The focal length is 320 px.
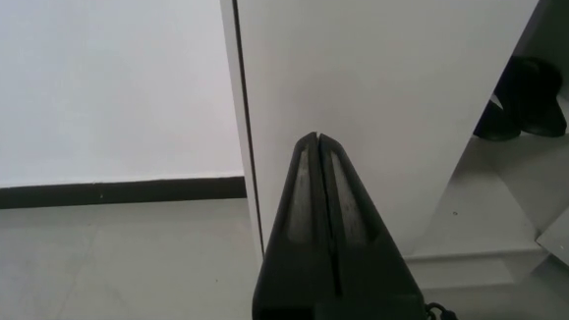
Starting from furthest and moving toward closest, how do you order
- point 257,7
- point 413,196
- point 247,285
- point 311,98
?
point 247,285 → point 413,196 → point 311,98 → point 257,7

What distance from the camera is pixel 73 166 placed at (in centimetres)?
67.5

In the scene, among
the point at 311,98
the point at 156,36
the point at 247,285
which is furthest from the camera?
the point at 247,285

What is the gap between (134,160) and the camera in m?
0.67

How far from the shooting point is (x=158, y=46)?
0.51 m

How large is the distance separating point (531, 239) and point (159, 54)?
67.5 cm

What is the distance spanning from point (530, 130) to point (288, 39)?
356 millimetres

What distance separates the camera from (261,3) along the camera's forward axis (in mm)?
218

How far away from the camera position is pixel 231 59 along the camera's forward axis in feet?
0.79

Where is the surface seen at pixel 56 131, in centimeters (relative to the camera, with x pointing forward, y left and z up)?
(61.4, 42.8, 5.5)

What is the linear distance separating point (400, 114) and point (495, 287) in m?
0.52

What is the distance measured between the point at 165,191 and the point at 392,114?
22.74 inches

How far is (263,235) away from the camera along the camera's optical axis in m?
0.41

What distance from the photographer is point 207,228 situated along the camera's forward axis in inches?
27.39

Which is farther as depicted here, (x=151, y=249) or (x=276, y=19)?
(x=151, y=249)

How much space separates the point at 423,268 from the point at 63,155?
2.429 feet

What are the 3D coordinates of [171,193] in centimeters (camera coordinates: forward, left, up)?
(73.4, 25.3, -7.6)

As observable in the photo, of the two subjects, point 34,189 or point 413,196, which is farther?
point 34,189

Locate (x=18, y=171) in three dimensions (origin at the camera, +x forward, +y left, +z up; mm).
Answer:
(677, 549, -23)

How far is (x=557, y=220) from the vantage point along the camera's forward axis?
470mm

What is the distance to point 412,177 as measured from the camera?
1.185 feet

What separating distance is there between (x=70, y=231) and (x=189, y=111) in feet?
1.26
